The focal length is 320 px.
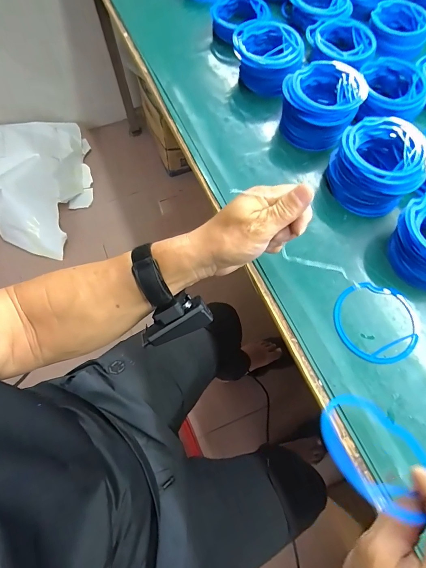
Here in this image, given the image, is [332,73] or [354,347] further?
[332,73]

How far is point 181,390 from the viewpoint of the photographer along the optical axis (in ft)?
1.745

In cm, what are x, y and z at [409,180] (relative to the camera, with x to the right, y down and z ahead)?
(23.7, -12.5, 37.9)

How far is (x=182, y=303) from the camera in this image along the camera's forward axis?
329mm

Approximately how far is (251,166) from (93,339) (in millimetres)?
313

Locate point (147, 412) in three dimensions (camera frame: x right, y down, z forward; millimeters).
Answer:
(-102, 200, 490)

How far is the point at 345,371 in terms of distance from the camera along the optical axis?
33.8 cm

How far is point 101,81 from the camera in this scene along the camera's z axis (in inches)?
52.09

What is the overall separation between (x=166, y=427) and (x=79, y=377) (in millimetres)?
158

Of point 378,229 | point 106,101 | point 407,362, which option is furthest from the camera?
point 106,101

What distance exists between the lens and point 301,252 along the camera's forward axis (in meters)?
0.397

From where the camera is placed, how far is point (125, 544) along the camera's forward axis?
359 mm

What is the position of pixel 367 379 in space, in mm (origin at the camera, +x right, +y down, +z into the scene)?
(166, 103, 338)

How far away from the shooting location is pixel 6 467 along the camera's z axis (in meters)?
0.238

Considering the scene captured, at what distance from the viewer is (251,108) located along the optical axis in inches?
21.26

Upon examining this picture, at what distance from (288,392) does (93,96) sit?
1.459m

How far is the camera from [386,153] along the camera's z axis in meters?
0.436

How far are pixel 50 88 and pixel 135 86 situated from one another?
0.377 meters

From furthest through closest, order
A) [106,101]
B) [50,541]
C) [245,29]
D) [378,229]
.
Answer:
[106,101], [245,29], [378,229], [50,541]

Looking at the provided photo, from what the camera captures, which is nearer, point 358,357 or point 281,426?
point 358,357

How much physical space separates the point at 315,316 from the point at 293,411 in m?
0.762

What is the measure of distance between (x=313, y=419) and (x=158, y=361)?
67.7cm

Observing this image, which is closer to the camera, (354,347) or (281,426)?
(354,347)
